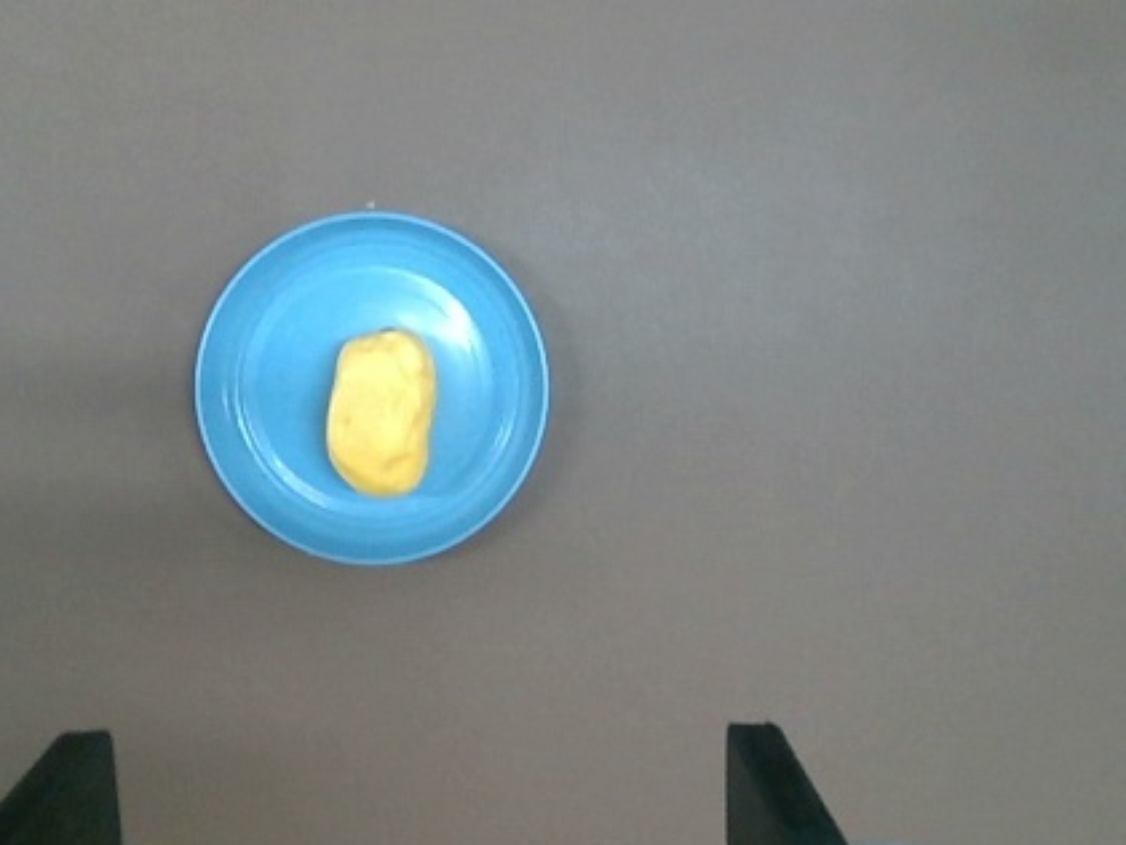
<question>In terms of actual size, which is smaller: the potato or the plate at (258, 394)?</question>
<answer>The potato</answer>
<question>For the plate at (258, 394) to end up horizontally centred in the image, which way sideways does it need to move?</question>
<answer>Right</answer>
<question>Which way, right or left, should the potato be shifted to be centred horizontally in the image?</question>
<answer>Right</answer>
